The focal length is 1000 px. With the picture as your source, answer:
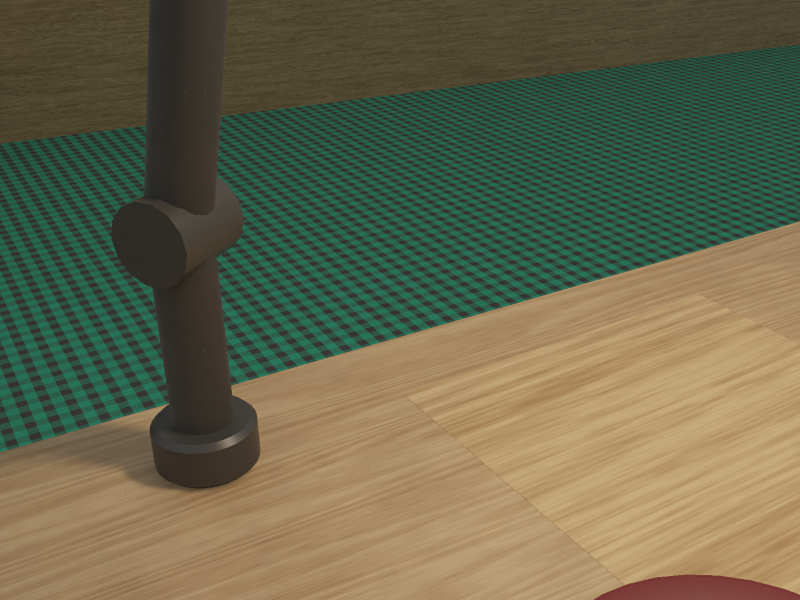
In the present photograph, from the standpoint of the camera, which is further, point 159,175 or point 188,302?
point 188,302

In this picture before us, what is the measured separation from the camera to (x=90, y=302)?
233.1 cm

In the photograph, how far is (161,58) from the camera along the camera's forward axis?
0.55 m

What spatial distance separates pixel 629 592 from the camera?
1.816ft

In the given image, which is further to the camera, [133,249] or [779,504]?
[779,504]

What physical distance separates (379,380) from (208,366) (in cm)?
18.2

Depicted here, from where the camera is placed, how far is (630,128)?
3.47 metres

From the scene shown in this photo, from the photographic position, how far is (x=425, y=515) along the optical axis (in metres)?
0.64

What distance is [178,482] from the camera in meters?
0.67

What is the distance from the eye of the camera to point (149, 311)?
228.4 cm

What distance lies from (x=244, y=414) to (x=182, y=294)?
110 millimetres

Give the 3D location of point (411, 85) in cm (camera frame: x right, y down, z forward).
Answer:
(4.5, -84.8, 393.9)

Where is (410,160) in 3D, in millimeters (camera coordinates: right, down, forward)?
(34, -449, 3206)

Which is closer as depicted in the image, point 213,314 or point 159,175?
point 159,175

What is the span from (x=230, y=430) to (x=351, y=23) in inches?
129.02

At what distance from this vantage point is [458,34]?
3.92m

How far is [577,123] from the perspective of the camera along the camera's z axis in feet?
11.60

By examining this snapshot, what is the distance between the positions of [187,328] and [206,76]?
0.16 m

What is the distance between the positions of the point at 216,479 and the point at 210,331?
0.10 meters

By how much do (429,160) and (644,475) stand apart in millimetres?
2595

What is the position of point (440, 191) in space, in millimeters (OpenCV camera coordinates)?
(120, -321, 2947)
